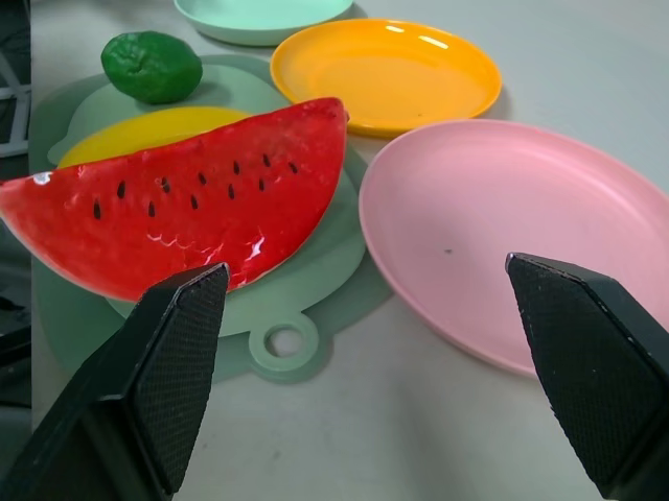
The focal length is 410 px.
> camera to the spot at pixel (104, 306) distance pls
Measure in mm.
Roughly 213 millimeters from the viewpoint.
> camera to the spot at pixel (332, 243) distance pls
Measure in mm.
Roughly 244 millimeters from the viewpoint.
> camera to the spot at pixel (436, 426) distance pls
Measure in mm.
Roughly 180 millimeters from the viewpoint.
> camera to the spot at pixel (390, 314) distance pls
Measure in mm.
Roughly 215 millimeters from the viewpoint.
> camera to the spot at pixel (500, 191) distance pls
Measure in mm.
Roughly 273 millimeters from the viewpoint.
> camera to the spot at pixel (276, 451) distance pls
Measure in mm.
Roughly 172 millimeters from the viewpoint.
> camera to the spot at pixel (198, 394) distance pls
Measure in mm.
About 78 millimeters from the camera.
